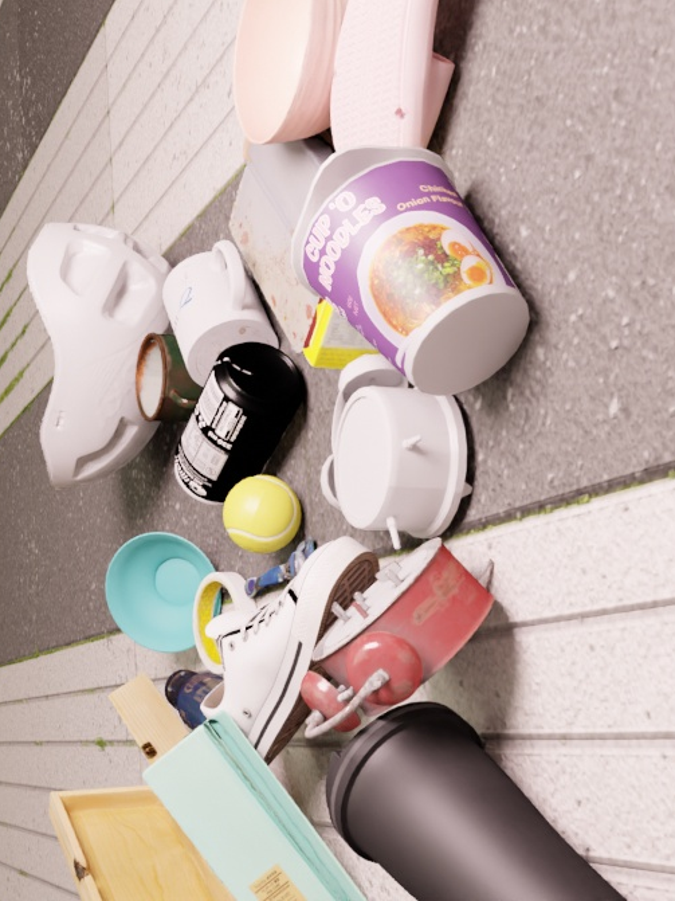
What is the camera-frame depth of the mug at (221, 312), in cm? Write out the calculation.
Opposite edges: (223, 239), (272, 346)
Actual span across the line of sight ≈ 10.5 cm
Apparent span = √((272 - 223)² + (346 - 239)²) = 118 px
Focal length ≈ 1230 px
Distance from the camera = focal length · actual span / apparent span = 1230 · 10.5 / 118 = 109.4 cm
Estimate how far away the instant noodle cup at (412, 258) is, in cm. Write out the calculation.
Opposite edges: (346, 174), (477, 386)
Actual span across the line of sight ≈ 15.4 cm
Apparent span = √((477 - 346)² + (386 - 174)²) = 249 px
Distance from the camera = focal length · actual span / apparent span = 1230 · 15.4 / 249 = 76.1 cm
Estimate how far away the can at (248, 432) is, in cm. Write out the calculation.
Opposite edges: (277, 348), (201, 500)
Actual span across the line of sight ≈ 14.8 cm
Apparent span = √((277 - 201)² + (500 - 348)²) = 170 px
Distance from the camera = focal length · actual span / apparent span = 1230 · 14.8 / 170 = 107.1 cm
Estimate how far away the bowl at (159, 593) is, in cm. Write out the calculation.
Opposite edges: (159, 531), (159, 652)
Actual span across the line of sight ≈ 12.1 cm
Apparent span = 652 - 531 = 121 px
Distance from the camera = focal length · actual span / apparent span = 1230 · 12.1 / 121 = 123.0 cm
